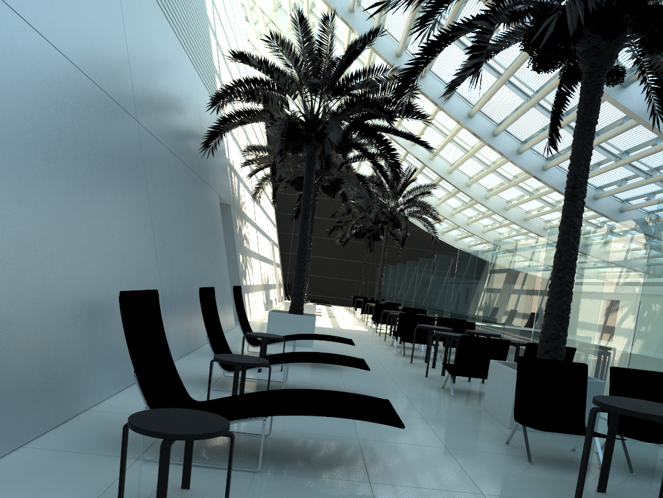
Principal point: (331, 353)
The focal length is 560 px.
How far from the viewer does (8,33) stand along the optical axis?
14.3 feet

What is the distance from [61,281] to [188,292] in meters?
4.65

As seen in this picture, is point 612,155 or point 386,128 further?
point 612,155

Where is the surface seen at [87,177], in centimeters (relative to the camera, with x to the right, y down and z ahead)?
(-243, -176, 563)

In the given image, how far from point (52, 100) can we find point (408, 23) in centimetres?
1288

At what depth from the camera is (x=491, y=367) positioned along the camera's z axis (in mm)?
7121

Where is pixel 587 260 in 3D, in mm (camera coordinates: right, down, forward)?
(3871, -1417, 8534)

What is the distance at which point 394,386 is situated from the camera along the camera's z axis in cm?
819

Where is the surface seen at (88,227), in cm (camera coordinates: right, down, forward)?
(-237, -123, 551)

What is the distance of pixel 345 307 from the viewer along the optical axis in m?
35.2

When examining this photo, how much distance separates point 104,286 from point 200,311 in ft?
14.7

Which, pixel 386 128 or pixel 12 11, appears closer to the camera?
pixel 12 11

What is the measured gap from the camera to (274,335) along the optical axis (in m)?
8.35

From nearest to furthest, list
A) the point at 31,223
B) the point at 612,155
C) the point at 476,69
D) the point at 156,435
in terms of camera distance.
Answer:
the point at 156,435, the point at 31,223, the point at 476,69, the point at 612,155

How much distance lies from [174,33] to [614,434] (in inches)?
411

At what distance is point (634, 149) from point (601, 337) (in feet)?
30.5

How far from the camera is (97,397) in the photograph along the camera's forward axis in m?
5.29

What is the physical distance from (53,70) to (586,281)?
7346 mm

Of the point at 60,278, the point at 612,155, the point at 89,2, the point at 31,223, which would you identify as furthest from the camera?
the point at 612,155

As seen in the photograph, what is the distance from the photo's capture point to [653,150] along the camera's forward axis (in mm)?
13350

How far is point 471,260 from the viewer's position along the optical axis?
1450 centimetres

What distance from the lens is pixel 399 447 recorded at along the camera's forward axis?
5.01 metres

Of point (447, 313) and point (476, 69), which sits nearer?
point (476, 69)
